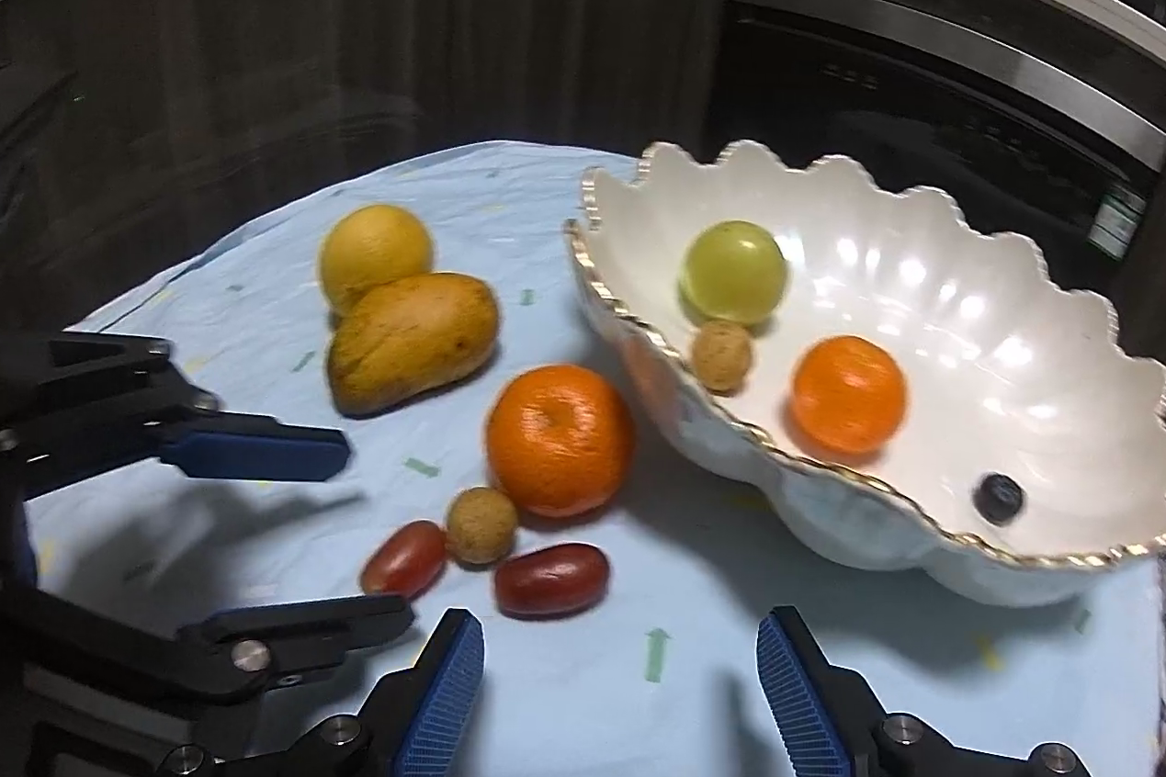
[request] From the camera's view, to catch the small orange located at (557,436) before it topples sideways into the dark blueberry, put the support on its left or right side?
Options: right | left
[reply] right
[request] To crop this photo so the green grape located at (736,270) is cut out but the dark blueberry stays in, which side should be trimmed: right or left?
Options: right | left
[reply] left
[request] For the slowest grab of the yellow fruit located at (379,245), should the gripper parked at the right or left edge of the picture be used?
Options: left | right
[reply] right
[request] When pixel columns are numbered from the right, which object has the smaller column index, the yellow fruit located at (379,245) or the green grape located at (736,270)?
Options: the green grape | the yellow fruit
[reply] the green grape
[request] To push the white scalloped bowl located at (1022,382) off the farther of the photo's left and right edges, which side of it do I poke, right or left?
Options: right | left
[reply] right
